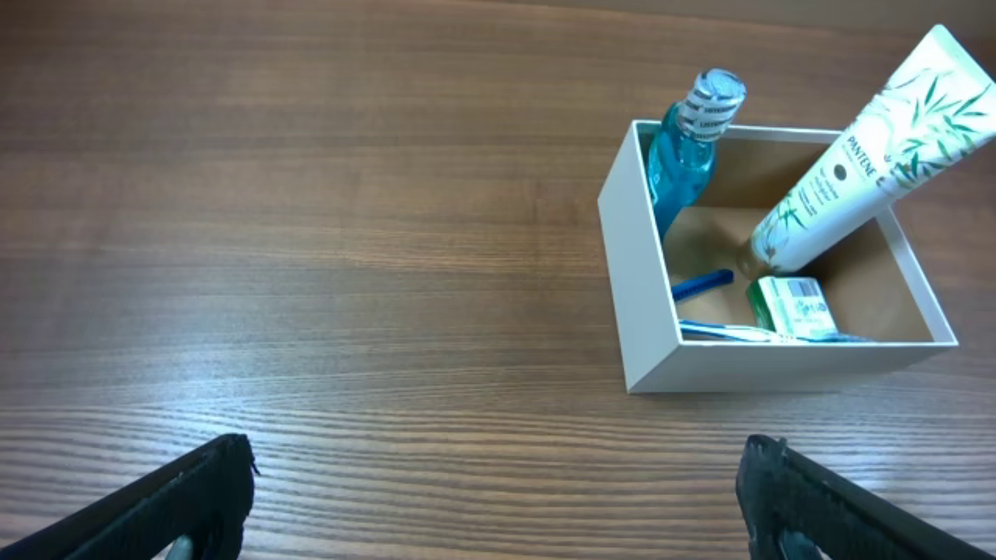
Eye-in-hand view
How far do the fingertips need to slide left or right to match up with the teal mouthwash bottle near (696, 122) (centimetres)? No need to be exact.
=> 12 centimetres to the right.
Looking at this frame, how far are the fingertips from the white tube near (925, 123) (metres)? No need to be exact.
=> 0.34 metres.
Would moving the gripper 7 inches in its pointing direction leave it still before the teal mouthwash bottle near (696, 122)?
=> Yep.
